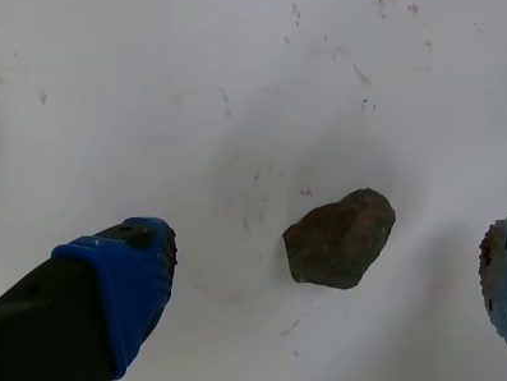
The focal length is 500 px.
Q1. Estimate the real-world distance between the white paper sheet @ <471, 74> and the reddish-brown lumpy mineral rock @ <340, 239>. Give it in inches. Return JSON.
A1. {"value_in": 2}

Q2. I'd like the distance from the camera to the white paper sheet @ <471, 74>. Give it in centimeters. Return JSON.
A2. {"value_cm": 12}

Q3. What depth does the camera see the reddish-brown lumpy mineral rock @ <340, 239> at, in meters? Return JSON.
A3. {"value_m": 0.12}

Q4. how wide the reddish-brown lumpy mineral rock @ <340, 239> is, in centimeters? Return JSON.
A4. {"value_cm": 3}

